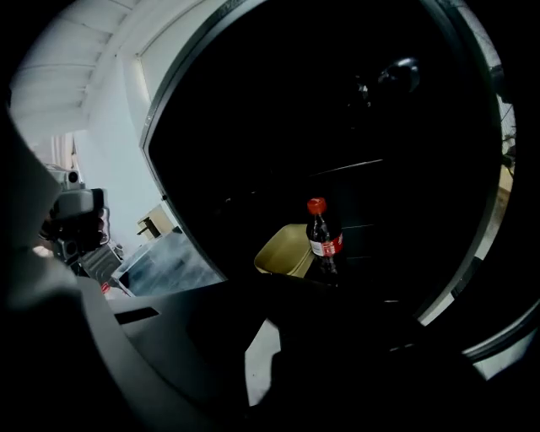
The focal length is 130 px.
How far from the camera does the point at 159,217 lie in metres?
0.839

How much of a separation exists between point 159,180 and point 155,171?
0.054 ft

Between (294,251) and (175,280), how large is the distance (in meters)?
0.838

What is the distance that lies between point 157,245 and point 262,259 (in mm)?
774

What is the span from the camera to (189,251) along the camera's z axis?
857mm

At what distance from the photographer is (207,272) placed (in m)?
0.942

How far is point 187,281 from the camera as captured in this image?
75.1 centimetres

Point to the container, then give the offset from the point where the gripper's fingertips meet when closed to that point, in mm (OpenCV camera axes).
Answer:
[283,251], offset (41, 49, 235)

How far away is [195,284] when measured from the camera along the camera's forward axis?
0.796 m

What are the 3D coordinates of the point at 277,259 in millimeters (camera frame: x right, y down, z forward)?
(17, 119, 321)

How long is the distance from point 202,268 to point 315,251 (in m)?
1.014

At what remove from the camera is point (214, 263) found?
22.6 cm

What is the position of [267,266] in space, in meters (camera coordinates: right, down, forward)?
(-0.006, 0.130, 0.305)

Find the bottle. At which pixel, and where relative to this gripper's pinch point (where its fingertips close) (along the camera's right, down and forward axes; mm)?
(322,240), offset (91, -11, 88)

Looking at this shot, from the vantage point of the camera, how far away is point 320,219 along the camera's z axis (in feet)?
0.629

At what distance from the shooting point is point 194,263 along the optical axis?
859 mm
